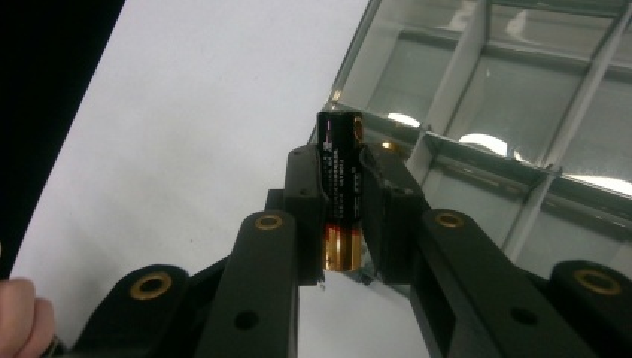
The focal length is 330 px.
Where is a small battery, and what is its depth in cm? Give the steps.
Position in the image: (339, 124)
Edge pixels: (339, 112), (339, 270)
Size in the image = 270 - 112 = 158 px
Actual size ≈ 4.6 cm
Distance = focal length × actual size / size in the image = 330 × 4.6 / 158 = 9.6 cm
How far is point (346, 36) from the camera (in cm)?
20.9
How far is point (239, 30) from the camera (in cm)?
25.3
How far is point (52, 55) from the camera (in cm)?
36.8
